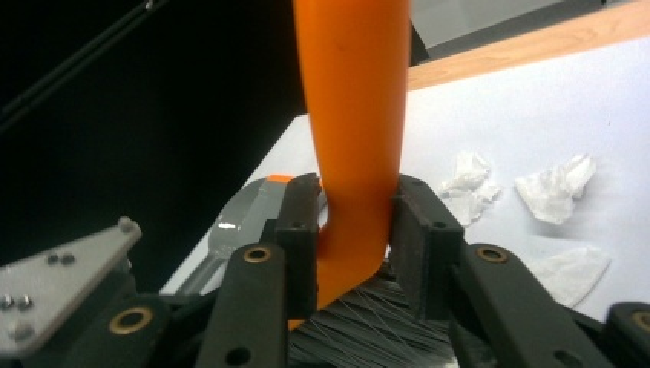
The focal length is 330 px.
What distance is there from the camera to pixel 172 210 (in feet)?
1.863

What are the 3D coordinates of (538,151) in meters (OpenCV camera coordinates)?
(0.168, -0.025, 0.259)

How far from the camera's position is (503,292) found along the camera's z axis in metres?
0.059

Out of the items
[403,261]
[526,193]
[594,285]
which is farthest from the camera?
[526,193]

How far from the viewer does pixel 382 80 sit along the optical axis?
0.258ft

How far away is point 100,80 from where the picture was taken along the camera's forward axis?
0.501 meters

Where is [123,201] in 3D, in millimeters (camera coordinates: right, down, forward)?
(-316, 29, 521)

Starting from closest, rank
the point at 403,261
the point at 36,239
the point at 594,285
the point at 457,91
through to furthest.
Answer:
the point at 403,261 < the point at 594,285 < the point at 457,91 < the point at 36,239

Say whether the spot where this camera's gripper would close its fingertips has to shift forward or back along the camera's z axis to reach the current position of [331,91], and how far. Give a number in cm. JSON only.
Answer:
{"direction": "back", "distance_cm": 3.2}

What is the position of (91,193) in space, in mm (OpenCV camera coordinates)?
(-350, 16, 496)

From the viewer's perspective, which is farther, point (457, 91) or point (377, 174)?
point (457, 91)

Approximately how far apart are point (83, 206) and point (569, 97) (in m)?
0.611

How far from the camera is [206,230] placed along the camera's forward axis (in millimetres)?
606

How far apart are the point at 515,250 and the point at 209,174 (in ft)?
1.702

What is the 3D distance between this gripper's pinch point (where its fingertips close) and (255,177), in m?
0.497

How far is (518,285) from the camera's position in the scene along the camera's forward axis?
0.198ft

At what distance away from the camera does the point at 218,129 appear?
0.619 meters

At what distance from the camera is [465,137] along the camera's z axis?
0.323 meters

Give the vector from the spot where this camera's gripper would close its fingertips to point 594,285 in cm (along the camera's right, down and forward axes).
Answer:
(13.8, 4.9, 6.7)

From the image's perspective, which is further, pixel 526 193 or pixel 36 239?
pixel 36 239

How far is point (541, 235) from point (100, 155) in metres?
0.566

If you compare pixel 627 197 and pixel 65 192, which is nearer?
pixel 627 197

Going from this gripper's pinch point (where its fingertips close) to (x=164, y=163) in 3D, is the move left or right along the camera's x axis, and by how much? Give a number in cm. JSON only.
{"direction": "left", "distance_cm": 27.8}

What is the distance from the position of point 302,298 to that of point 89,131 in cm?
55.1

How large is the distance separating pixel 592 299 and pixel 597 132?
12.9cm

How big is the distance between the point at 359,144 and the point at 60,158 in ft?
1.797

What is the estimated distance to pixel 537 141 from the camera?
26.6 cm
